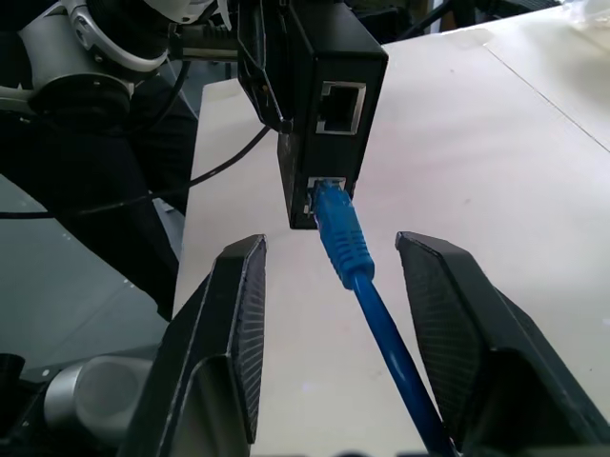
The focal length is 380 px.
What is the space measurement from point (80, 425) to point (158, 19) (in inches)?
13.57

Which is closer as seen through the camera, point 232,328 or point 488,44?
point 232,328

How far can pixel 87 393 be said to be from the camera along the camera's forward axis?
1.160 ft

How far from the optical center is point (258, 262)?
10.5 centimetres

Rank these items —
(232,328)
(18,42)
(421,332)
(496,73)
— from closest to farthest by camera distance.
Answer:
(232,328) < (421,332) < (18,42) < (496,73)

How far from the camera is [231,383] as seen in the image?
61 millimetres

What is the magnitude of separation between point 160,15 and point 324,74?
0.17 metres

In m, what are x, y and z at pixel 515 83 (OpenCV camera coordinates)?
(0.240, -0.162, 0.415)

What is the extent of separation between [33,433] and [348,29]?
0.41m

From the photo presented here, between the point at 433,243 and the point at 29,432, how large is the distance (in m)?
0.40

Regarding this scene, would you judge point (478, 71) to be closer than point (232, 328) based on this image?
No

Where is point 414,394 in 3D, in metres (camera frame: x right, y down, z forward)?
(0.022, 0.033, 0.073)

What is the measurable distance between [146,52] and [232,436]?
0.24 meters

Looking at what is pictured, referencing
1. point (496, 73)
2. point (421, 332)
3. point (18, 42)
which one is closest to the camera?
point (421, 332)

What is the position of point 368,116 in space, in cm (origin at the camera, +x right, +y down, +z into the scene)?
(1.9, -3.1, 10.4)

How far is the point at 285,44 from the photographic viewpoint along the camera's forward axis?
0.12 meters

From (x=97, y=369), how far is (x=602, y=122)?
536 millimetres

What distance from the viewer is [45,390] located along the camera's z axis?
36.3 cm

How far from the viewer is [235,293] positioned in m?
0.07

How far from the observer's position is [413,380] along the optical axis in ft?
0.24

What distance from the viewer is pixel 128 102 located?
0.26 meters

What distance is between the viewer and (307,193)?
0.393ft

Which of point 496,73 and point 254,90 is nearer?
point 254,90
